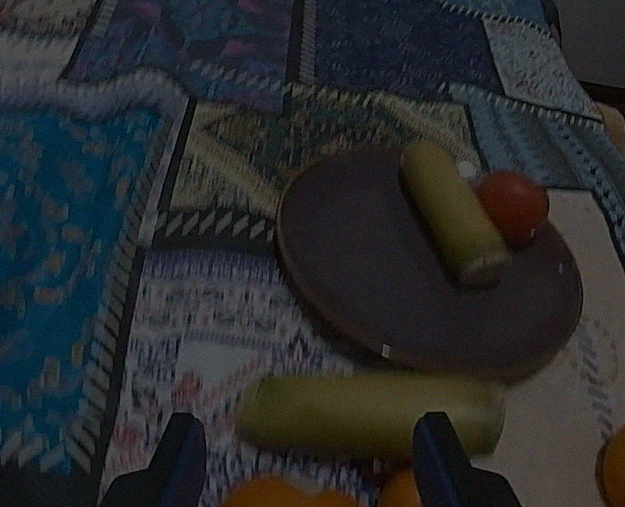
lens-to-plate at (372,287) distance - 30 cm.
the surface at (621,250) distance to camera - 36 cm.
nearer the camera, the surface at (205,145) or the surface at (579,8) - The surface at (205,145).
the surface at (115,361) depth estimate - 25 cm.
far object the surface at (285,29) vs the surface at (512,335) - The surface at (285,29).
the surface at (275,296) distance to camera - 28 cm.
